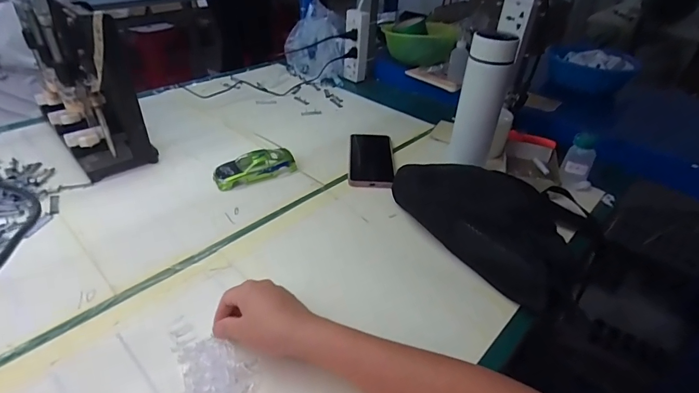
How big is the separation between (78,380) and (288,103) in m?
0.640

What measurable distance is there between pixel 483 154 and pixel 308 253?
325 mm

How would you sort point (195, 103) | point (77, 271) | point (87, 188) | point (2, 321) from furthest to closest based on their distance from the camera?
point (195, 103)
point (87, 188)
point (77, 271)
point (2, 321)

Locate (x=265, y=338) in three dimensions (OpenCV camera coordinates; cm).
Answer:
(-7.6, 12.9, 36.0)

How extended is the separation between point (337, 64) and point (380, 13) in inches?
15.43

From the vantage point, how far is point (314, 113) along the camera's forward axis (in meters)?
0.831

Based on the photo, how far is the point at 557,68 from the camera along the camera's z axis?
86.5cm

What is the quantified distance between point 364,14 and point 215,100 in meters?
0.385

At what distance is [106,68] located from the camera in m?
0.557

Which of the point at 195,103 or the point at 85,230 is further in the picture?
the point at 195,103

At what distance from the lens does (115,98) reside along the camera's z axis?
1.950 feet

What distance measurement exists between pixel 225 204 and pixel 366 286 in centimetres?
24.8

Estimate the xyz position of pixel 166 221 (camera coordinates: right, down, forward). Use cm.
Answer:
(-25.1, 3.4, 54.4)

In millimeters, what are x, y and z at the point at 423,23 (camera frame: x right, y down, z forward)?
(176, -416, 951)

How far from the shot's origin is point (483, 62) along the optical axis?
1.822 ft

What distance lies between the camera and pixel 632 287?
3.444 ft

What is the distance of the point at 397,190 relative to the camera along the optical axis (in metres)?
0.586

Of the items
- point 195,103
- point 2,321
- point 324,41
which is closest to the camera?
point 2,321

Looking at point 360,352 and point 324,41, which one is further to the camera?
point 324,41

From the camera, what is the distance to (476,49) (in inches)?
21.88

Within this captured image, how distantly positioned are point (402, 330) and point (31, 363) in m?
0.364

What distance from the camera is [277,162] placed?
636 mm

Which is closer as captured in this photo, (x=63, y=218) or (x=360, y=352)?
(x=360, y=352)
